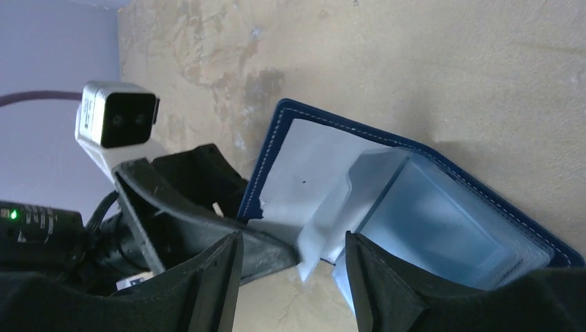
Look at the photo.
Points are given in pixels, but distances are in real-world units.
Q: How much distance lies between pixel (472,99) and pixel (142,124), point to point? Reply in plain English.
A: I get 220 millimeters.
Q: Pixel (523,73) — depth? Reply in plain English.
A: I'd say 125 millimeters.
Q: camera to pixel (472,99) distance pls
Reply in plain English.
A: 141 millimeters or so.
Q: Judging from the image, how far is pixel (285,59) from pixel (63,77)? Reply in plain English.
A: Looks like 640 millimeters.
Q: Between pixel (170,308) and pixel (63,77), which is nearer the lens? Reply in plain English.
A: Pixel (170,308) is closer.
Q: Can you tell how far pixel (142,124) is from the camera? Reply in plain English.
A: It's 229 millimeters away.
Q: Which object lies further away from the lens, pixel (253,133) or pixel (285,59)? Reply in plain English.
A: Pixel (253,133), I'd say.
